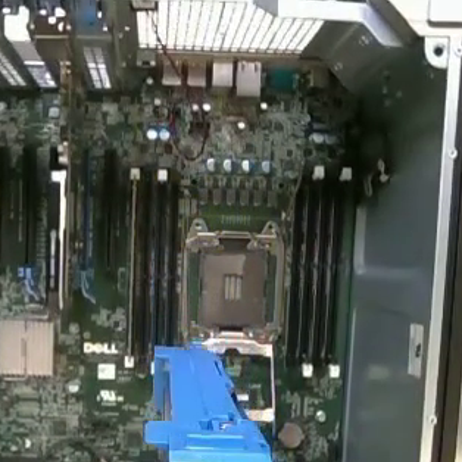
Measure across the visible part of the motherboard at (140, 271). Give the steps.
Actual size ≈ 28.2 cm
Edges: (140, 84), (140, 450)
Size in pixels = 450 - 84 = 366 px
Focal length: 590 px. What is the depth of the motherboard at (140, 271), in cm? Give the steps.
Depth = focal length * actual size / size in pixels = 590 * 28.2 / 366 = 45.5 cm
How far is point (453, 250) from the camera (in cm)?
30.7
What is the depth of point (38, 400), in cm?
46.1
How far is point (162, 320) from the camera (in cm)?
45.1
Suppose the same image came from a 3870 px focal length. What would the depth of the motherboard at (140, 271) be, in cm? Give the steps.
Depth = focal length * actual size / size in pixels = 3870 * 28.2 / 366 = 298.2 cm
